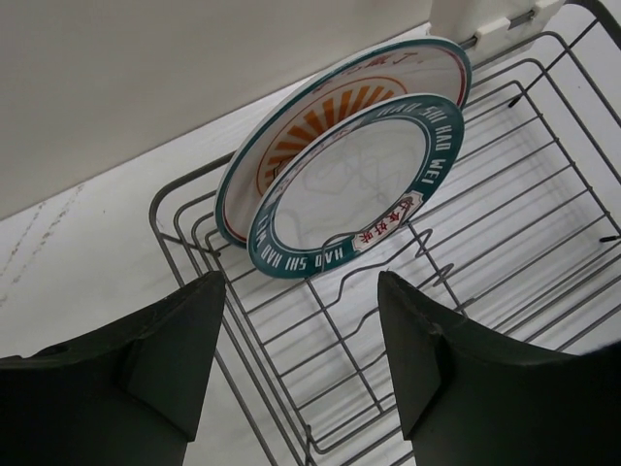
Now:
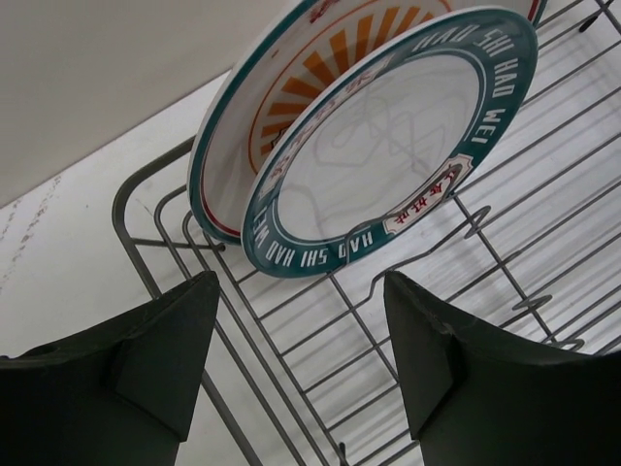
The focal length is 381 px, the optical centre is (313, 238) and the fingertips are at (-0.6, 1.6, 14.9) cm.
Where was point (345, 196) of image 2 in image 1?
[324, 216]
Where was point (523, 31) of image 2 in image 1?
[454, 111]
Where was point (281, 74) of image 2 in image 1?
[289, 122]
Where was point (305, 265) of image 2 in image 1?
[288, 269]
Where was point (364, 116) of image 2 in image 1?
[341, 157]
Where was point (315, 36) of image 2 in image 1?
[314, 100]
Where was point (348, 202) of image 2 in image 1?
[326, 221]
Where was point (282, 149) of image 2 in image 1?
[287, 173]
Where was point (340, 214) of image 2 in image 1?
[319, 229]
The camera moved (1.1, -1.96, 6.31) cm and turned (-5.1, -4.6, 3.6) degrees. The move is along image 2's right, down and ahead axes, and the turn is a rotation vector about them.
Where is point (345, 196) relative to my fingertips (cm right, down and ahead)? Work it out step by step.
Match in image 1: (324, 216)
Lens distortion: small
Corrected for the turn = (324, 216) rotated by (5.1, 4.6, -3.6) degrees = (352, 180)
Parallax in y = 180 - 196 = -16 px
Pixels from centre = 180 - 238 = -58 px
Depth = (focal length * move down - pixels from centre * move ahead) / parallax = (381 * (-1.96) - (-58) * 6.31) / (-16) = (-746.76 - (-365.98)) / (-16) = -380.78 / (-16) = 23.8 cm
Right of the camera = (x - centre x) * depth / focal length = (345 - 313) * 23.8 / 381 = 2.0 cm
Down from the camera = (y - centre y) * depth / focal length = (196 - 238) * 23.8 / 381 = -2.6 cm
Offset = (right, down, depth) - fingertips = (2.0, -2.6, 23.8) - (-0.6, 1.6, 14.9) = (2.6, -4.2, 8.9) cm
If I closed now, would that point be between the fingertips? no
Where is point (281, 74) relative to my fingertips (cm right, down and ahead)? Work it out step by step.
Match in image 1: (289, 122)
Lens distortion: small
Corrected for the turn = (289, 122) rotated by (5.1, 4.6, -3.6) degrees = (311, 85)
Parallax in x = 311 - 281 = 30 px
Pixels from centre = 311 - 313 = -2 px
Depth = (focal length * move right - pixels from centre * move ahead) / parallax = (381 * 1.1 - (-2) * 6.31) / 30 = (419.1 - (-12.62)) / 30 = 431.72 / 30 = 14.4 cm
Right of the camera = (x - centre x) * depth / focal length = (281 - 313) * 14.4 / 381 = -1.2 cm
Down from the camera = (y - centre y) * depth / focal length = (74 - 238) * 14.4 / 381 = -6.2 cm
Offset = (right, down, depth) - fingertips = (-1.2, -6.2, 14.4) - (-0.6, 1.6, 14.9) = (-0.6, -7.8, -0.5) cm
If I closed now, would that point be between the fingertips? no
